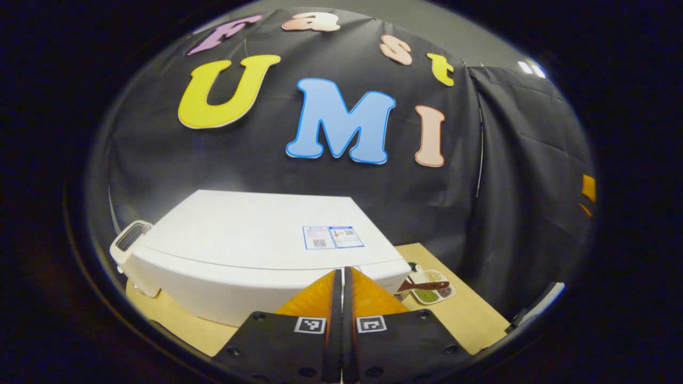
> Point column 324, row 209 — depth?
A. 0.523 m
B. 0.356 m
B.
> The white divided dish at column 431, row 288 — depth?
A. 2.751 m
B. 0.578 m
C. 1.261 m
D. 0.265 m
D.
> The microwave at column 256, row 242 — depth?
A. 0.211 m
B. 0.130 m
A.
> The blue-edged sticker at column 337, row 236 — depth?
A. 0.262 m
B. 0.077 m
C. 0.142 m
A.
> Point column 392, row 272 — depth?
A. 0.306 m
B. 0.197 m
B.
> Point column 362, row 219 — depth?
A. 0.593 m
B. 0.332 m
B.
